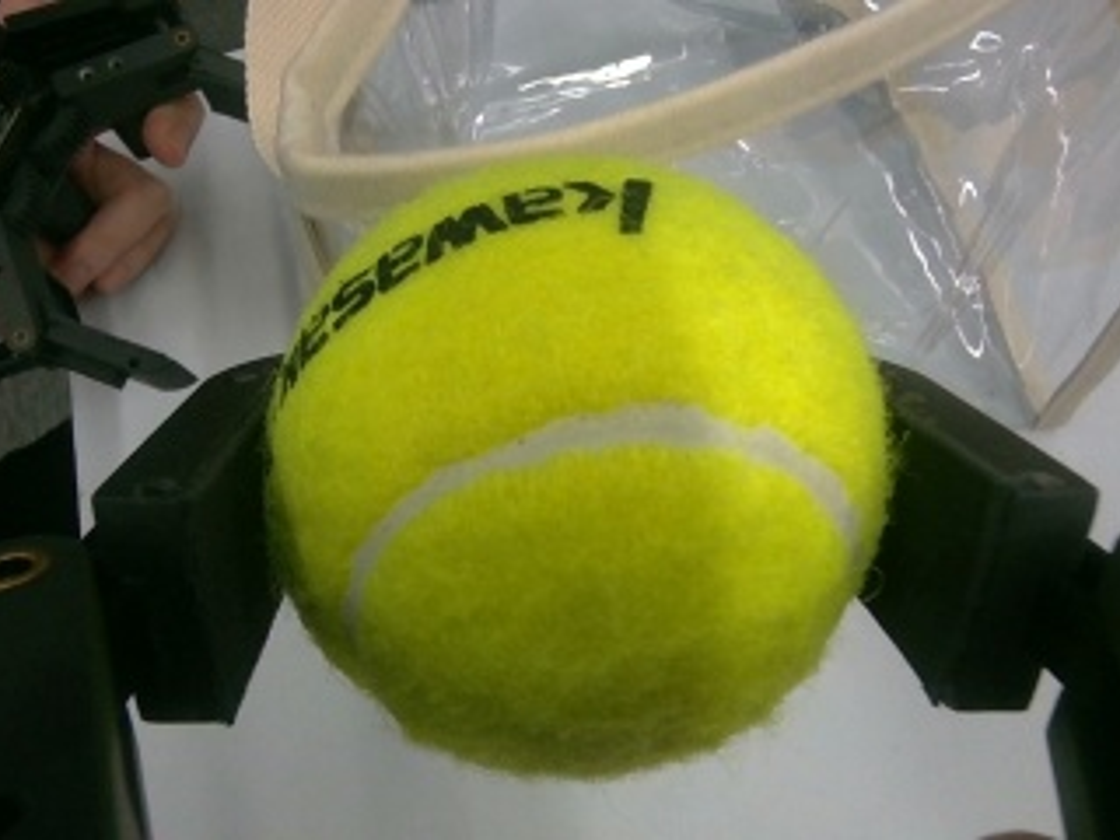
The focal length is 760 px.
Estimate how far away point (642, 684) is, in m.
0.069
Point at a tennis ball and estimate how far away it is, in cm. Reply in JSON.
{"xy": [579, 481], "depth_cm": 6.5}
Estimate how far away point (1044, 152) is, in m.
0.325
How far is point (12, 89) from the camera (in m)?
0.240
